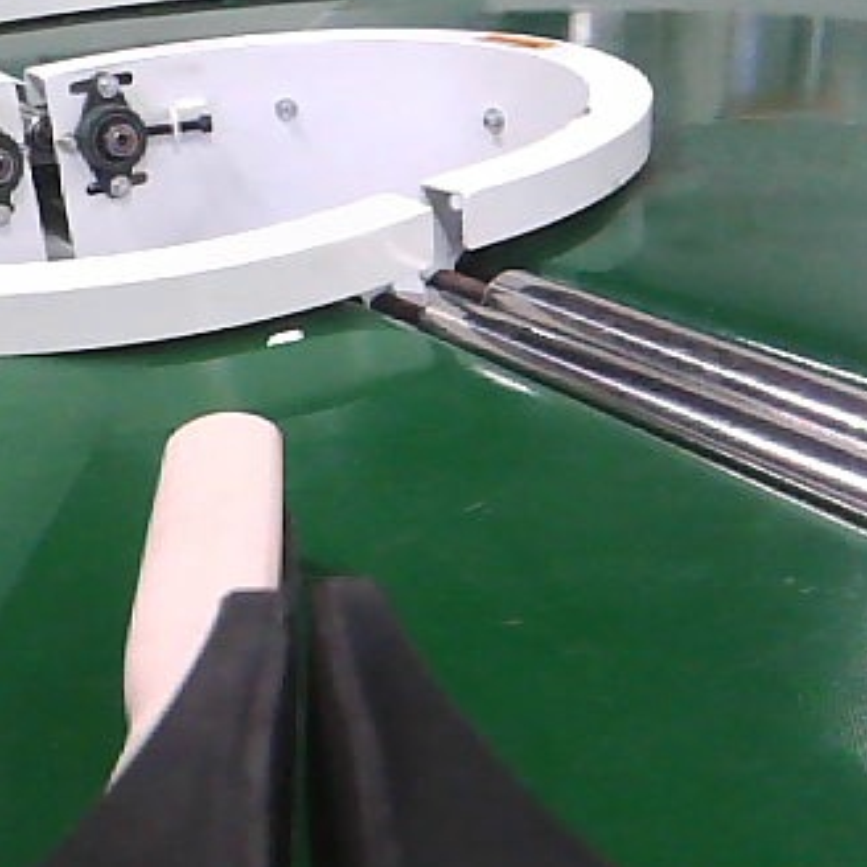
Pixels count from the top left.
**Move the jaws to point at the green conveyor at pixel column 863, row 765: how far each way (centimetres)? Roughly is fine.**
right: 15 centimetres; down: 15 centimetres

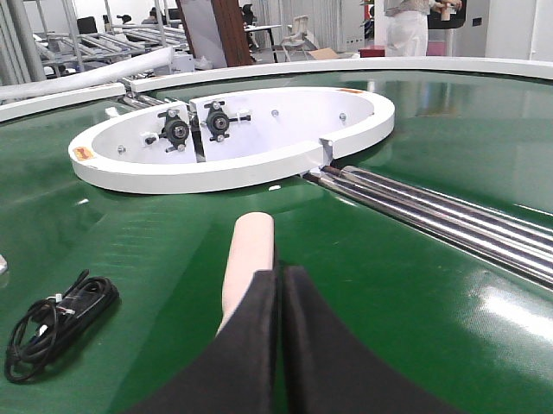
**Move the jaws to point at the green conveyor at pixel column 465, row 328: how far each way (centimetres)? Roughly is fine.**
right: 15 centimetres; down: 15 centimetres

